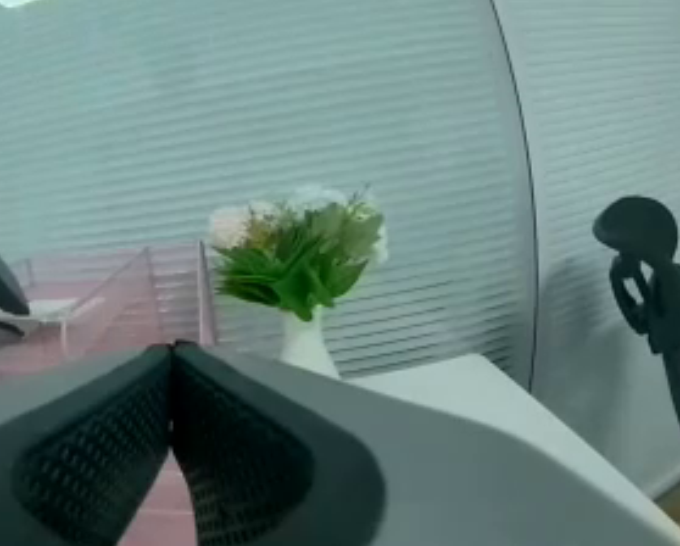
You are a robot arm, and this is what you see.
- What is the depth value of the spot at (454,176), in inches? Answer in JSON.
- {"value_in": 26.2}
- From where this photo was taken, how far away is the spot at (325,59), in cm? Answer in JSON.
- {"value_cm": 56.1}
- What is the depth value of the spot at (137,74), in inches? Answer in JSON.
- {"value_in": 19.1}
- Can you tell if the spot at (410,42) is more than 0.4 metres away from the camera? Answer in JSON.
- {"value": true}
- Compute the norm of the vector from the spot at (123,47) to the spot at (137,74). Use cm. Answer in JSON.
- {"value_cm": 6.0}
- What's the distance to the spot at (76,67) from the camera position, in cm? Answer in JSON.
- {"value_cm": 44.9}
